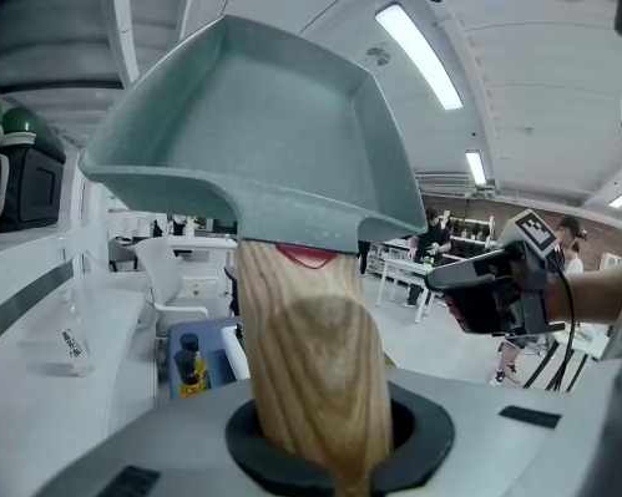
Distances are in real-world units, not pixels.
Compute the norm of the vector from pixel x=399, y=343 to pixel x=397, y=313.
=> ~0.84 meters
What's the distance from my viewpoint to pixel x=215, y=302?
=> ~1.30 meters
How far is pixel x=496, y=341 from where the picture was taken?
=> ~1.69 meters
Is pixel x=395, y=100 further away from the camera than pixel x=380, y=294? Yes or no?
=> No
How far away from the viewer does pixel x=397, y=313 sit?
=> ~2.58 meters
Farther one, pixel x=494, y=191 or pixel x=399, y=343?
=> Pixel x=494, y=191
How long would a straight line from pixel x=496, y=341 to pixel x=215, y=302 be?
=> ~3.39 meters
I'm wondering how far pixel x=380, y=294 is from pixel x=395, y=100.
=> ~2.80 meters
